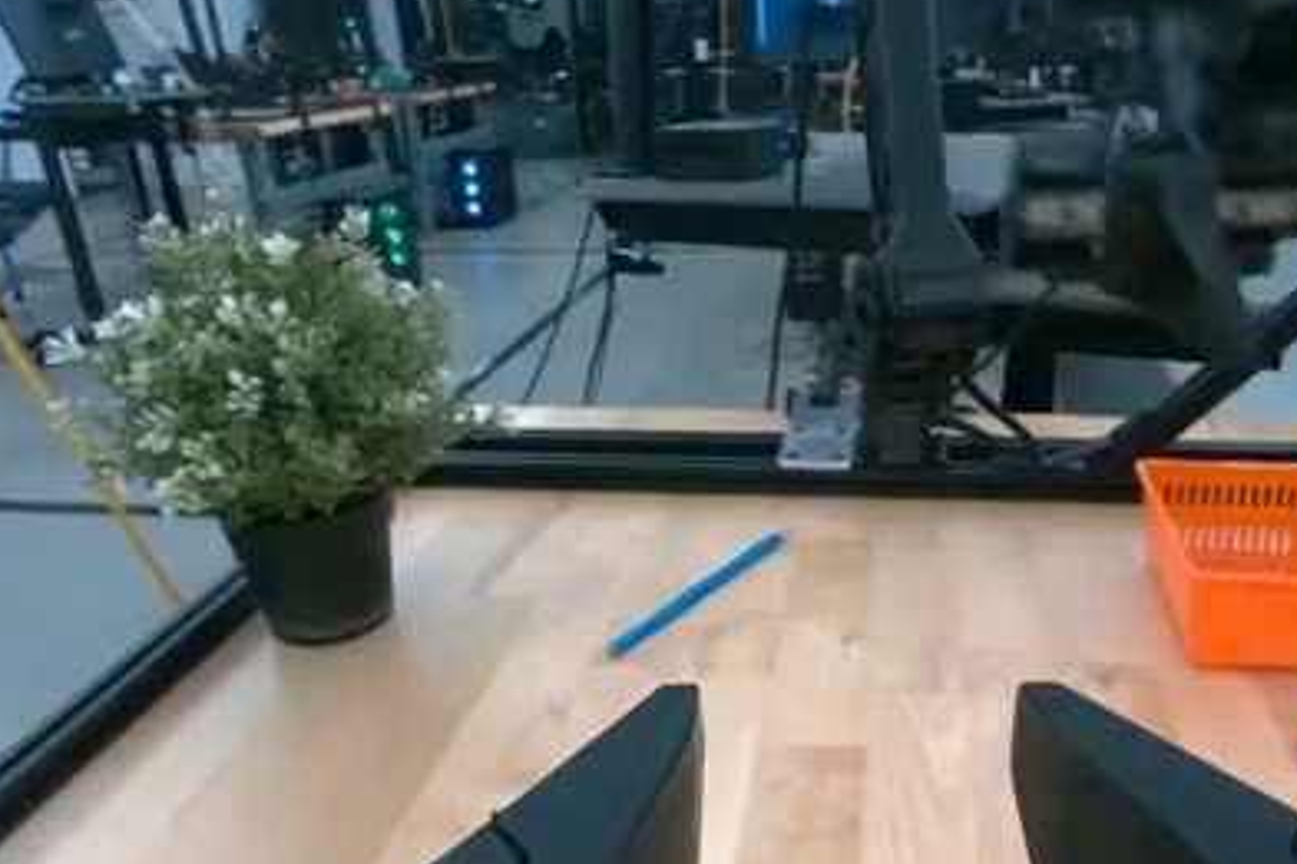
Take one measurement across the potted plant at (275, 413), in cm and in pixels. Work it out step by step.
Actual span ~ 14.7 cm
Edges: (180, 511), (404, 282)
Span in pixels = sqrt((404 - 180)**2 + (511 - 282)**2) = 320 px
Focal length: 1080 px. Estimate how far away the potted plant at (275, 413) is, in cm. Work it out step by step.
Depth = focal length * actual span / span in pixels = 1080 * 14.7 / 320 = 49.6 cm
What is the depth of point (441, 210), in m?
4.943
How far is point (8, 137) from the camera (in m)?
3.660
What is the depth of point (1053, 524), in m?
0.690
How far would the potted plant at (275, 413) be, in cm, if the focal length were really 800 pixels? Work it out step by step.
Depth = focal length * actual span / span in pixels = 800 * 14.7 / 320 = 36.8 cm
